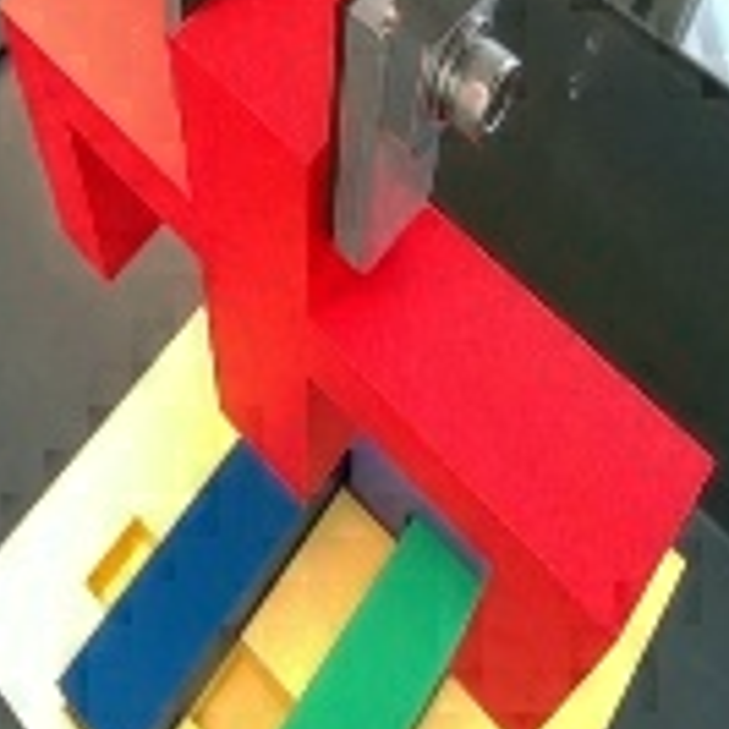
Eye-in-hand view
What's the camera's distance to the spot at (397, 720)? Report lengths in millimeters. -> 332
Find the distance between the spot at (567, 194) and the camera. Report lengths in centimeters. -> 43.7
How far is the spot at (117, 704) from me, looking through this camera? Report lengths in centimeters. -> 31.8
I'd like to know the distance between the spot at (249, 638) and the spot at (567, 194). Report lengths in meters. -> 0.224
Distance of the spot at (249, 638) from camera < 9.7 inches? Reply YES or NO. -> NO
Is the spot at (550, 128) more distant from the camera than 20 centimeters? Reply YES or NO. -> YES
